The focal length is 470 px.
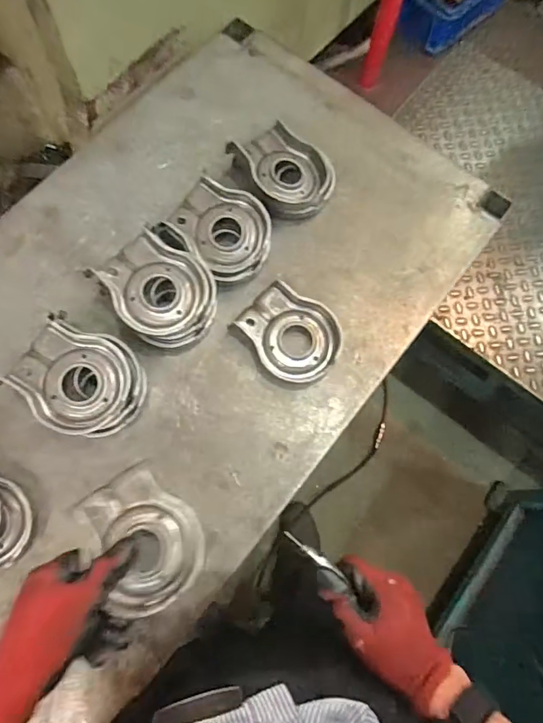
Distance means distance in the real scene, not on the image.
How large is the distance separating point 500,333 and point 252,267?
28.61 inches

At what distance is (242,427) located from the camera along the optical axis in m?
0.54

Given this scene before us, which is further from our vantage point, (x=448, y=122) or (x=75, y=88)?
(x=448, y=122)

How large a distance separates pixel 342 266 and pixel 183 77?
0.36 meters

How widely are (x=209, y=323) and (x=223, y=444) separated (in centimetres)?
14.1

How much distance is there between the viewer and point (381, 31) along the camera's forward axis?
1.09 metres

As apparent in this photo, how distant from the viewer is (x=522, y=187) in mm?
1110

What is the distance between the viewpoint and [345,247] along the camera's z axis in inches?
24.04

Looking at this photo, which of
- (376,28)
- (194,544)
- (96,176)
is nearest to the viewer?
(194,544)

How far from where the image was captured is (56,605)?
36.9 cm

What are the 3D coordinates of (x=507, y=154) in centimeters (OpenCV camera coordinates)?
(58.6, -51.3, 116.2)

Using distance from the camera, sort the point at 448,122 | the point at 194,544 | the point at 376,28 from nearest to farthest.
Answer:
the point at 194,544 → the point at 376,28 → the point at 448,122

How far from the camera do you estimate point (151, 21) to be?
79.5 centimetres

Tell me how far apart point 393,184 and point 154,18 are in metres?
0.53

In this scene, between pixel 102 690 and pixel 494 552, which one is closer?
pixel 102 690

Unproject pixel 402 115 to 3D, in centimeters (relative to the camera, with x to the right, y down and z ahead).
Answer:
(32.7, -61.6, 117.2)

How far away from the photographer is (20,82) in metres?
1.09

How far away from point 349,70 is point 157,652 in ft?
4.19

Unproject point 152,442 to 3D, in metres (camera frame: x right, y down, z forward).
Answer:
(-0.134, 0.092, 0.529)

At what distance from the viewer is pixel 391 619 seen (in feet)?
1.36

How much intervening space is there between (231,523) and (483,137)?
117.6 cm

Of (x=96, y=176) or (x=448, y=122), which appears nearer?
(x=96, y=176)

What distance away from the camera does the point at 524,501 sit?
3.676ft
